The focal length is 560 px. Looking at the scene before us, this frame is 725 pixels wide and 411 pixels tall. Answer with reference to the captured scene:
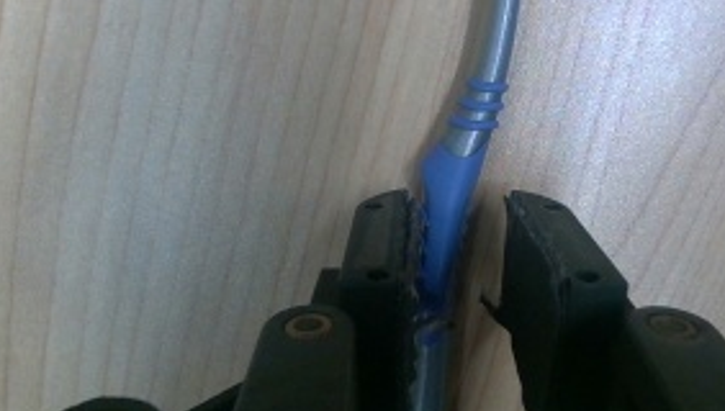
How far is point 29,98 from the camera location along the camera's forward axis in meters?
0.117

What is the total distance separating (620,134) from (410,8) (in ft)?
0.154

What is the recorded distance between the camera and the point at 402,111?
0.109 m

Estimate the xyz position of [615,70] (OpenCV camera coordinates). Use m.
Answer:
(0.048, -0.026, 0.103)

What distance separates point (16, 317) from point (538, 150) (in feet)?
0.383

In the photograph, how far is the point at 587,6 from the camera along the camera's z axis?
0.101 m

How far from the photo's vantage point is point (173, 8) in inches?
4.34

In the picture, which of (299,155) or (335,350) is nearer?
(335,350)

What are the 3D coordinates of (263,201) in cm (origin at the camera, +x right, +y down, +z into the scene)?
(-2.0, -0.1, 11.5)

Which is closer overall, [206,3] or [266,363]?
[266,363]

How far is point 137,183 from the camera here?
118 millimetres

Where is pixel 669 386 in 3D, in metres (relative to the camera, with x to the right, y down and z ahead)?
(0.033, 0.019, 0.056)

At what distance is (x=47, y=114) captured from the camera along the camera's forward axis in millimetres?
117

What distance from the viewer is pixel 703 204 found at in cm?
10.5

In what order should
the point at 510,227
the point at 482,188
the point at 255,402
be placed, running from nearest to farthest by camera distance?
the point at 255,402
the point at 510,227
the point at 482,188

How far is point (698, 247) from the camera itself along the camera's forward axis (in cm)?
10.7

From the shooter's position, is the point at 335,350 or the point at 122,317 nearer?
the point at 335,350

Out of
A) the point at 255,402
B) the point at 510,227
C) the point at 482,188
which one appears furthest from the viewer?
the point at 482,188

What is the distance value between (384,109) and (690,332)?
0.067 m

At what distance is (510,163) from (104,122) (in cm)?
8.1

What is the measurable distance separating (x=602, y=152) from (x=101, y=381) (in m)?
0.118

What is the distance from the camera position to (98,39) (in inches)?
4.45
